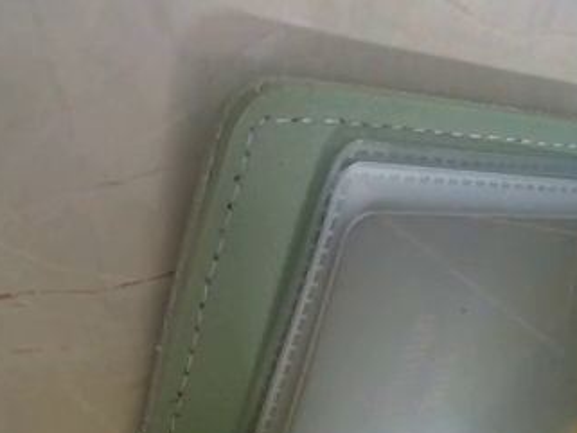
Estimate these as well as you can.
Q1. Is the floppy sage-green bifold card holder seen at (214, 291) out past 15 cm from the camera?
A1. no

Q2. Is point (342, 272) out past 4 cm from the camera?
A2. yes

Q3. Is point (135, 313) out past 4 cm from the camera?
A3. yes

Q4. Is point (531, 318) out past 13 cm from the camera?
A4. no

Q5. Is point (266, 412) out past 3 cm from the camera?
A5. yes

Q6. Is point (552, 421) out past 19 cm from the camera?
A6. no

